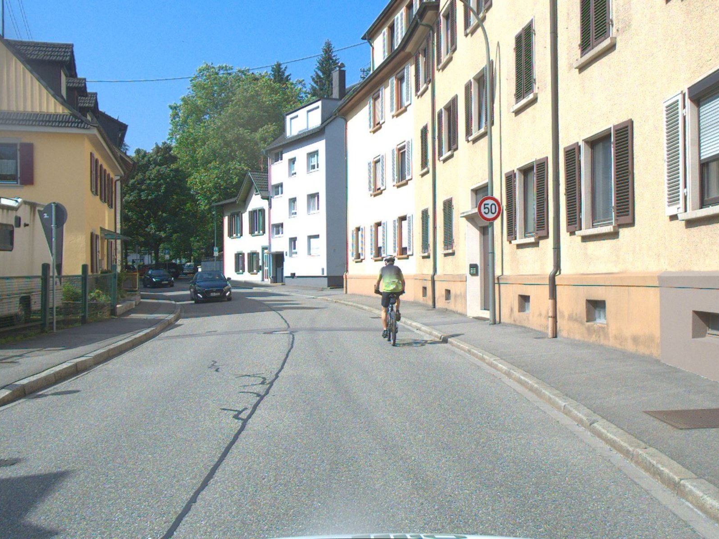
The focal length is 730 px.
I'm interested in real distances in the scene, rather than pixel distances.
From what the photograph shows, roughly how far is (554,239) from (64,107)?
1723 cm

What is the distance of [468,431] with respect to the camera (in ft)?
22.6

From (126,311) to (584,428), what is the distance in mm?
21090

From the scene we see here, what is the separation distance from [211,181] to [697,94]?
219 feet

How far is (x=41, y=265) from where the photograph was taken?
1988cm

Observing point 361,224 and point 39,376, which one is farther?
point 361,224

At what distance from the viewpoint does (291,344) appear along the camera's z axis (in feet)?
48.1

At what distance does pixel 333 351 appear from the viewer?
13339 millimetres

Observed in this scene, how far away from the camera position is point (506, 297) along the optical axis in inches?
670

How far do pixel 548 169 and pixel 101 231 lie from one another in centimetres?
1968

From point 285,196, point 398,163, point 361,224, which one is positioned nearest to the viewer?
point 398,163

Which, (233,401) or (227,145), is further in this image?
(227,145)

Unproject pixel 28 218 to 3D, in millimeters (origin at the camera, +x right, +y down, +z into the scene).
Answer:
(-8600, -1259, 19001)

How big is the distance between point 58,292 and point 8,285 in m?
3.47

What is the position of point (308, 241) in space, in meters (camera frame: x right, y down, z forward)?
(-3.62, -1.90, 51.77)

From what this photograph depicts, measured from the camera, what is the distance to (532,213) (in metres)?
16.3

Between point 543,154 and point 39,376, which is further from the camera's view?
point 543,154

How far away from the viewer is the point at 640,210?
428 inches

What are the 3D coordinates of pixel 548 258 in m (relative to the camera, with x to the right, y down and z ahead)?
(3.82, -0.22, 14.58)

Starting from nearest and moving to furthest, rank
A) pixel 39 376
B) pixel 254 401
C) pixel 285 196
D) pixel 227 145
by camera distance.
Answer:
pixel 254 401 → pixel 39 376 → pixel 285 196 → pixel 227 145

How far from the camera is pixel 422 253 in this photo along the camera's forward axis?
26.9 meters

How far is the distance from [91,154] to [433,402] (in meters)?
20.8

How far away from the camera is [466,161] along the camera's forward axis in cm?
2065
